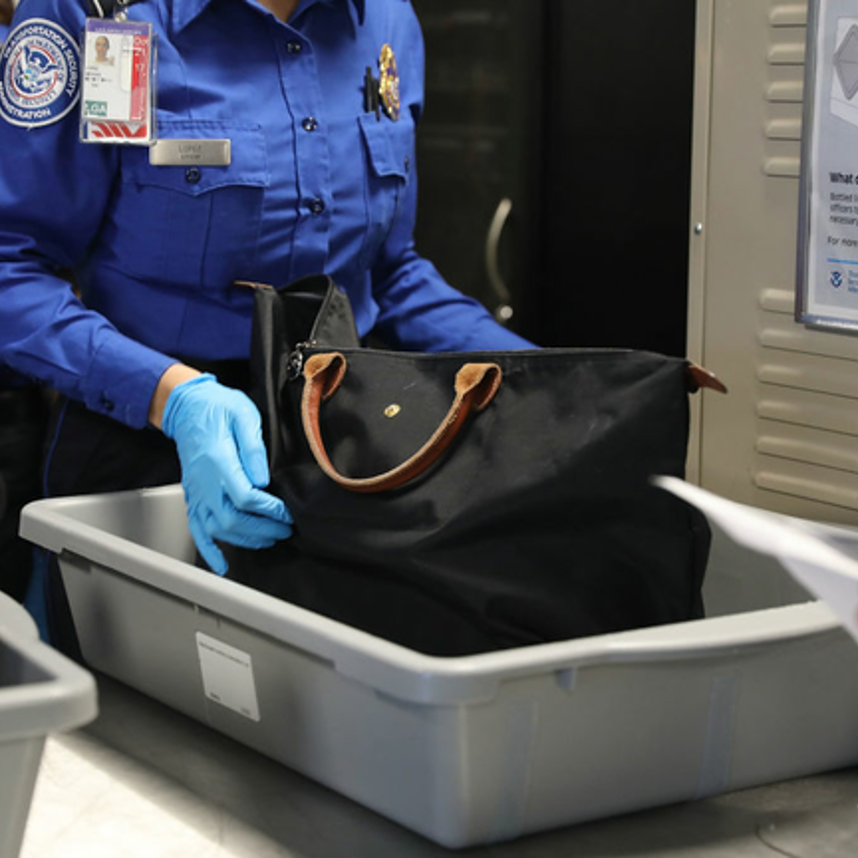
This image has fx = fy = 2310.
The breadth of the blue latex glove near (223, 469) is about 0.08 m.
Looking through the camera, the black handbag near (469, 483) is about 2.00 m away.
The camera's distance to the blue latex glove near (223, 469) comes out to 2.15 m.
